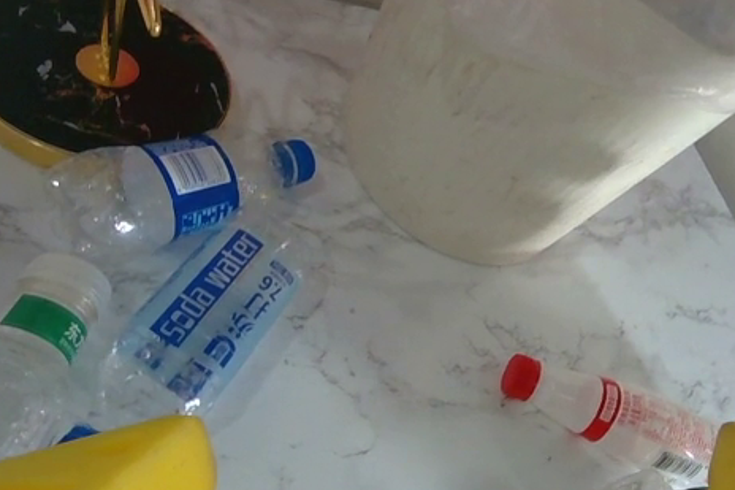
If the gripper is at the image centre, which way, right or left, must it move in the image to reach the barcode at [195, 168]? Answer: Left.
To tap the barcode on the edge nearest to the gripper, which edge should the gripper aim for, left or right as seen by the camera? Answer: Right.
